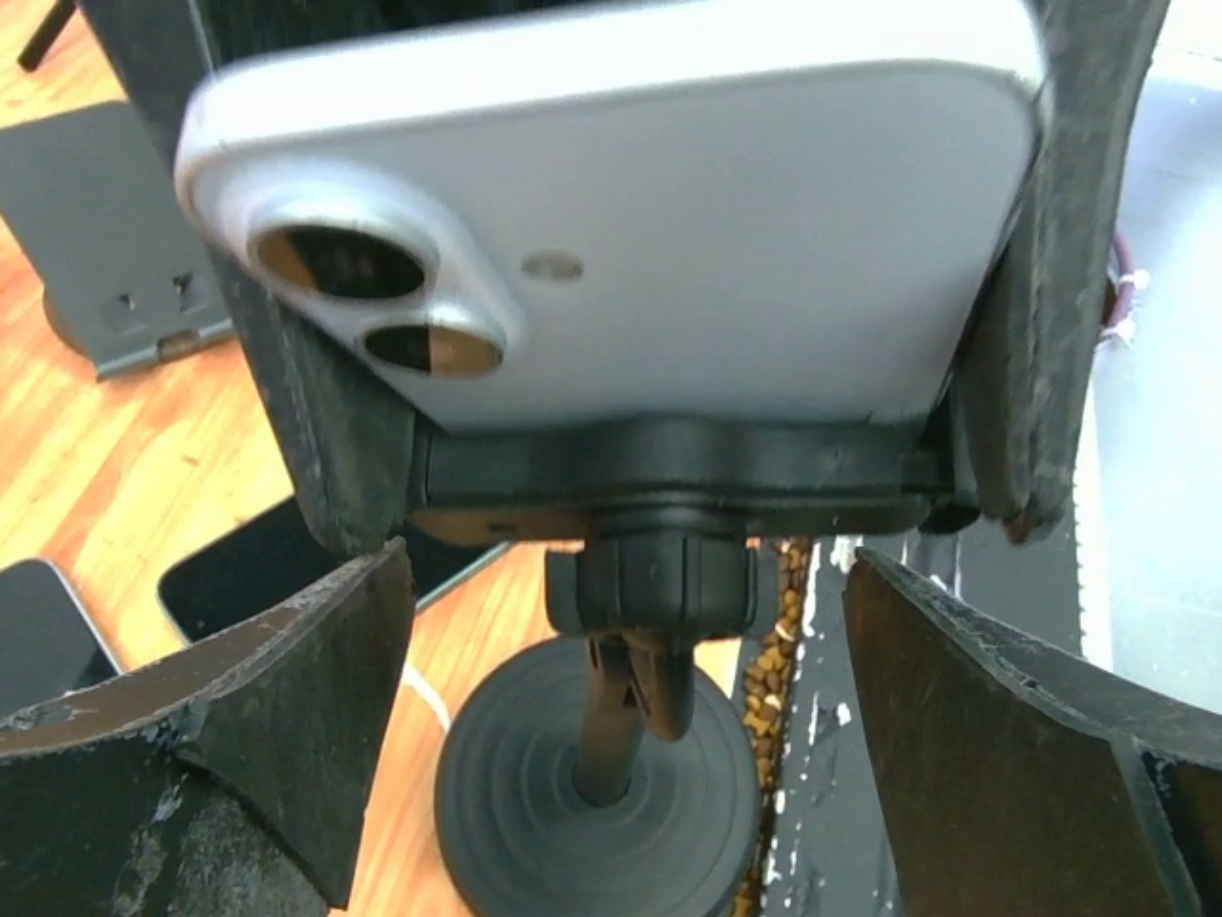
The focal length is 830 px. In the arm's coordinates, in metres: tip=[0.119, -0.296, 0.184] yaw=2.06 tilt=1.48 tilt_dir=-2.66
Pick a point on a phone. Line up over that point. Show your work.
Phone: at (613, 211)
Going straight down, the gripper lands at: (629, 562)
Offset right in the image ≈ -0.007 m
Offset up in the image ≈ -0.013 m, after correcting for the viewing angle (in raw pixels, the point is above the landing spot)
Image right, in the arm's axes = (cos(yaw), sin(yaw)) = (cos(2.06), sin(2.06)) = (-0.470, 0.883)
Image up, in the arm's axes = (-sin(yaw), cos(yaw)) = (-0.883, -0.470)
Move = offset right · image right + offset up · image up = -0.007 · (-0.470, 0.883) + (-0.013) · (-0.883, -0.470) = (0.015, 0.000) m
Goal = tip + move = (0.119, -0.296) + (0.015, 0.000) = (0.134, -0.296) m
Distance to move = √(0.015² + 0.000²) = 0.015 m
Lined up before the move (within 0.02 m)? 0.015 < 0.02, so yes
